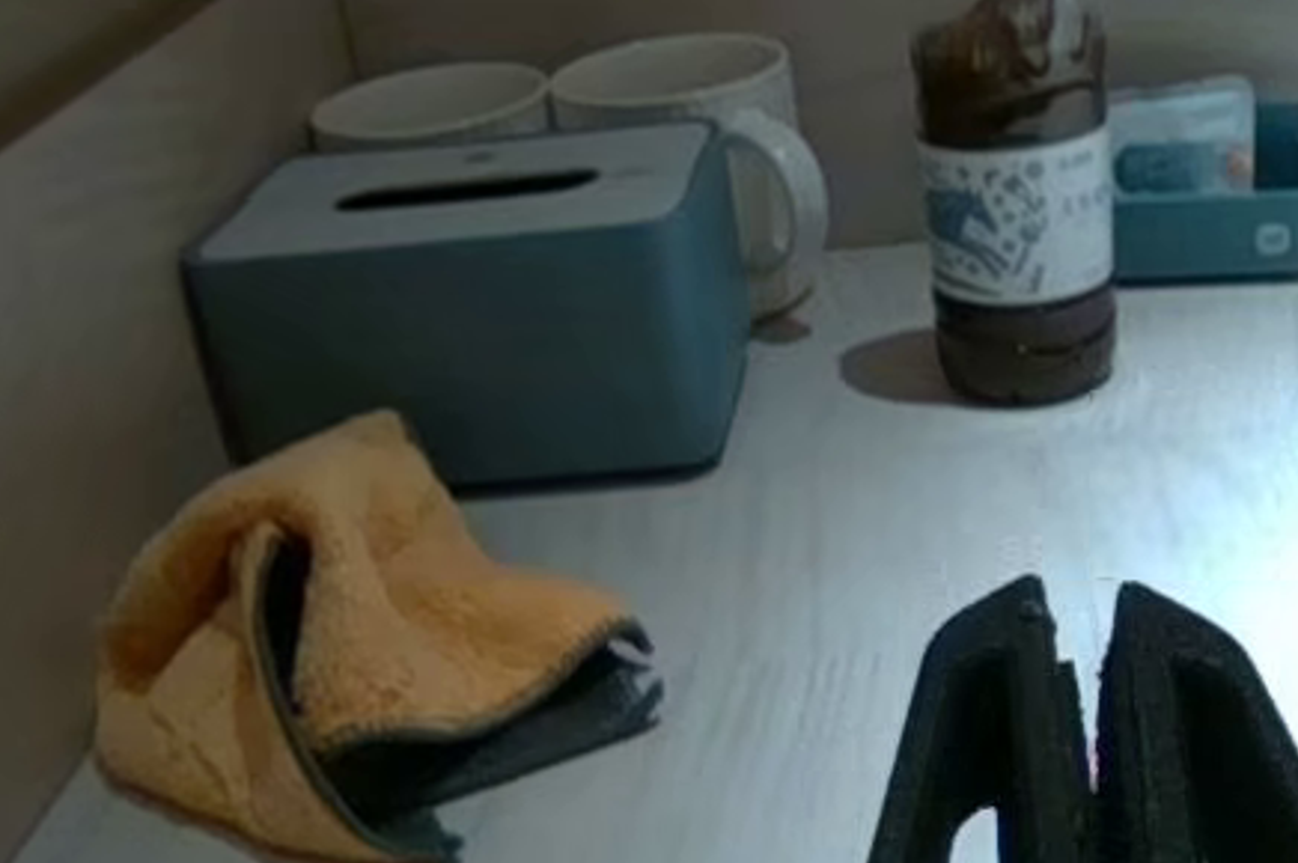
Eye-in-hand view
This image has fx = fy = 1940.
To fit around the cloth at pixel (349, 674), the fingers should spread 4.3 in.
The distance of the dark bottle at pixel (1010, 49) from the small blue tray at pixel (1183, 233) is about 5.9 in.
